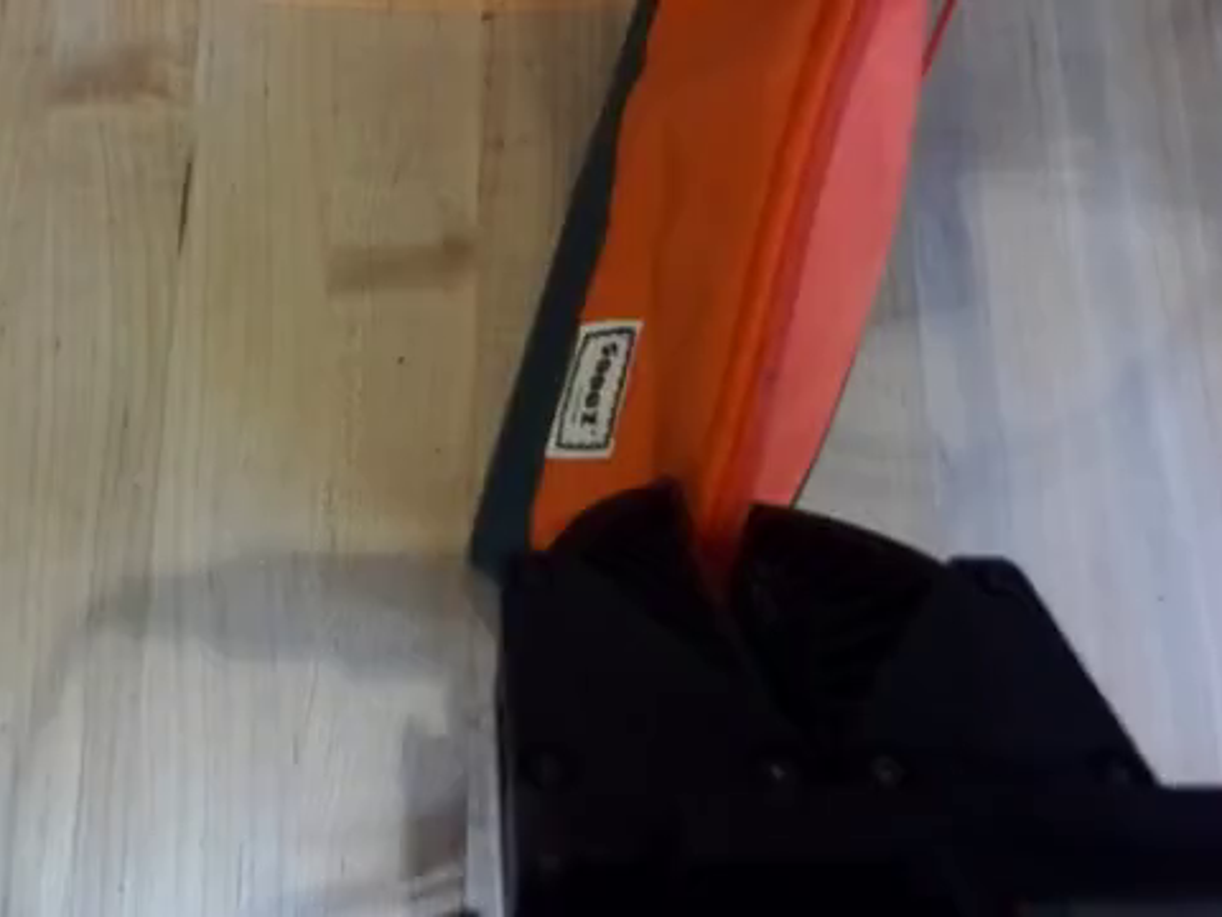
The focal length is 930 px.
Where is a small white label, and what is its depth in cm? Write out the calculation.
Pixel: (599, 370)
Opposite edges: (577, 458), (609, 321)
Apparent span = √((609 - 577)² + (458 - 321)²) = 141 px
Actual span ≈ 3.5 cm
Depth = focal length × actual span / apparent span = 930 × 3.5 / 141 = 23.1 cm
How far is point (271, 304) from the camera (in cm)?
28.3
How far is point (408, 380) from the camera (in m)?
0.28
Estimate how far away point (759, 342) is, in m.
0.19
